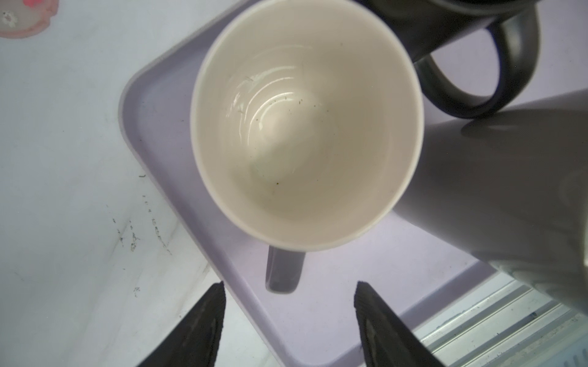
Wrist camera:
1. 9 centimeters: is the purple-grey cup near <305, 127> farther than that from the camera?
Yes
2. Verify: the point at <165, 162> has smaller depth from the camera than the point at <199, 147>.
No
3. Estimate the distance between the camera and the point at <166, 154>. Use cm. No need to be exact. Leave out the unit.
15
4. what depth is the point at <506, 116> at
Use cm. No need to be exact. Leave out the unit.
9
5. Camera-to-point at <439, 163> range in cm? No need to be exact. Leave out the unit.
12
6. Give the depth of the point at <53, 72> relative to the camera. Use cm. No need to be exact. Leave out the unit.
15
7. What's the z-distance of the point at <430, 241> from the camera in cm? No need to be exact. Leave out the unit.
18
8. Straight-line distance, the point at <439, 163> to the point at <53, 72> in cm? No need to be exact. Leave out the unit.
26
